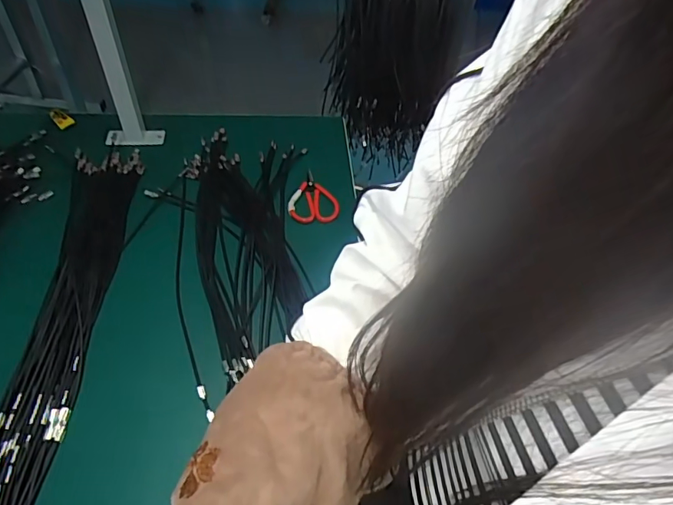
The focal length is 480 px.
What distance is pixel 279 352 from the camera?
1.043ft

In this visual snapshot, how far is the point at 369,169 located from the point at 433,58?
0.29 meters

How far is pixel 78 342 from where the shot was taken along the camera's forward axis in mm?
594

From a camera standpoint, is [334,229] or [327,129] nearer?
[334,229]

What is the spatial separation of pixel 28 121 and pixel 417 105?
779 millimetres

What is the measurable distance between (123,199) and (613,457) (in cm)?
75.6

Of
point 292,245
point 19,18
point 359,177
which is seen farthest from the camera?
point 19,18

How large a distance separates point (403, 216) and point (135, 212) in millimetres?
579

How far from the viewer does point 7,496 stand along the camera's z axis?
0.47 meters

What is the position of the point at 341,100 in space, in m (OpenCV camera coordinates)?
(0.015, -0.427, 1.345)

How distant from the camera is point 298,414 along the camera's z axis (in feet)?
0.94

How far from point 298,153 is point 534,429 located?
0.75m

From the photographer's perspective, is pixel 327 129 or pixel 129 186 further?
pixel 327 129

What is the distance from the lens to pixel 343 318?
0.32 metres

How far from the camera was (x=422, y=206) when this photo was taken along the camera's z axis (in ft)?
0.90

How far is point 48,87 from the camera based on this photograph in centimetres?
196.5

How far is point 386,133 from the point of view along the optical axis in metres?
1.12

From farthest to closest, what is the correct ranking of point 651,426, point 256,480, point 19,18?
point 19,18 → point 256,480 → point 651,426

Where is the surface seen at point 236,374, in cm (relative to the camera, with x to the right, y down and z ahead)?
(-12.3, 15.1, 58.7)

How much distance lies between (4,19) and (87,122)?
121.2 centimetres

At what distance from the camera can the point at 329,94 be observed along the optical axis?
1.36 metres

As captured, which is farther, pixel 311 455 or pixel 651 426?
pixel 311 455

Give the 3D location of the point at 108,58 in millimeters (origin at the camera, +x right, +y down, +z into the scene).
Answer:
(-364, -309, 758)
